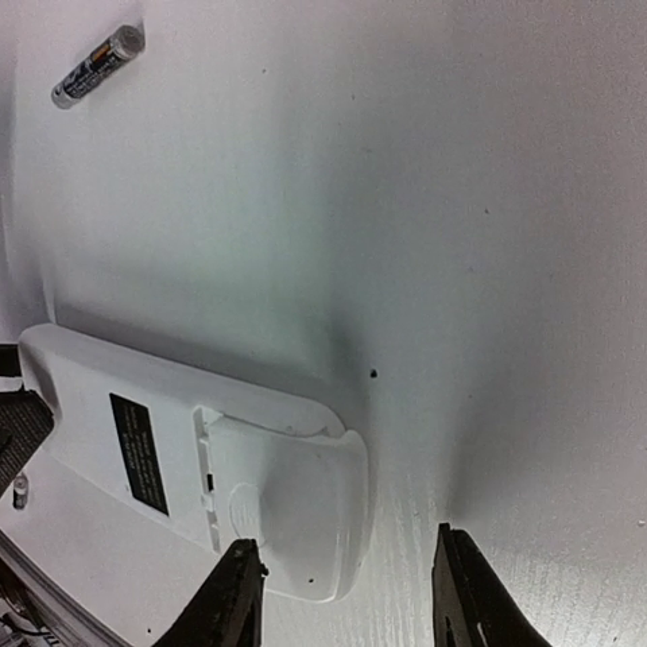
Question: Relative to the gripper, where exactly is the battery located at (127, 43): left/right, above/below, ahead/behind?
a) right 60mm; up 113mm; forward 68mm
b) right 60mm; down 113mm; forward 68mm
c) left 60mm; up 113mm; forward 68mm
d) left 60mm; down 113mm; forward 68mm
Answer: c

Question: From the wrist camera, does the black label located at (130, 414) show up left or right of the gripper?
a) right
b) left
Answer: b

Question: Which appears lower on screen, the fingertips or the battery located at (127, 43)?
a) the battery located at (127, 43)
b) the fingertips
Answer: b

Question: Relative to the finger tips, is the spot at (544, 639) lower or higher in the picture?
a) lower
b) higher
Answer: a

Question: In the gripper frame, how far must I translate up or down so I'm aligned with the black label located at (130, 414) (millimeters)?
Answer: up 14mm

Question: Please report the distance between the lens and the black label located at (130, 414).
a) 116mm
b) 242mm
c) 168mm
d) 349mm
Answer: a

